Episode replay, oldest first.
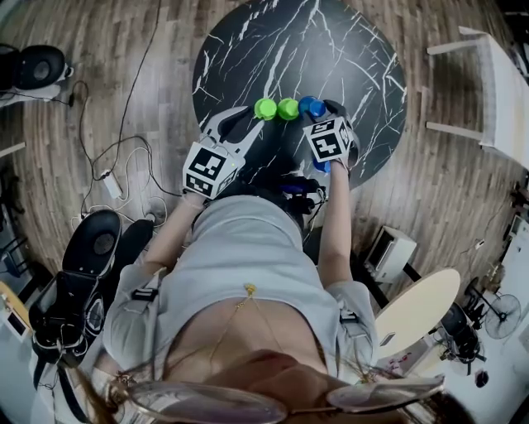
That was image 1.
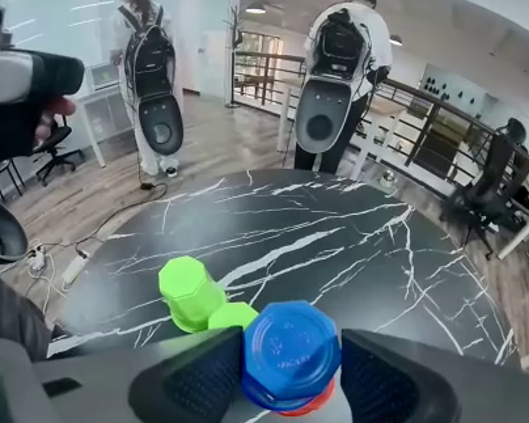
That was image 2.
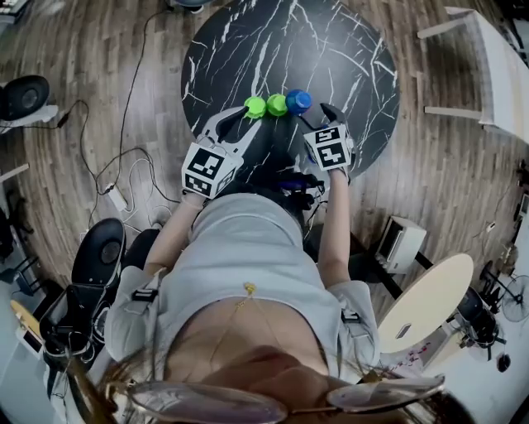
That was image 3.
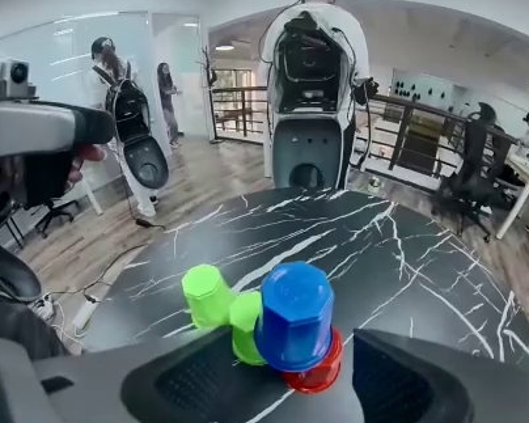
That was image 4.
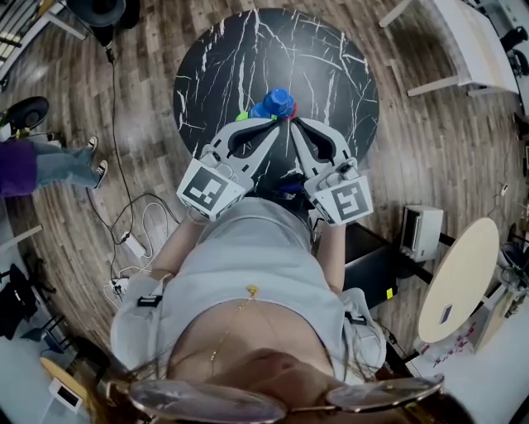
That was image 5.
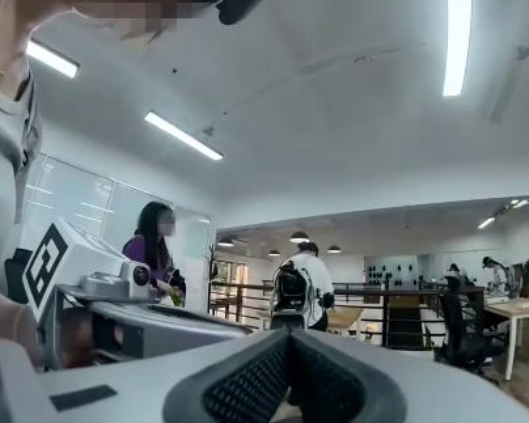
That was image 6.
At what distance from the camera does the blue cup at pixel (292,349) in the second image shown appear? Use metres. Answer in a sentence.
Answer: The depth is 0.09 meters.
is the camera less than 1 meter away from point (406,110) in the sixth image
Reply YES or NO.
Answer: NO
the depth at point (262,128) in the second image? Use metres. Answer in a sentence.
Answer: Its depth is about 2.68 meters.
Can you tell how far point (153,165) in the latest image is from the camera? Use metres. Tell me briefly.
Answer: Around 3.38 meters.
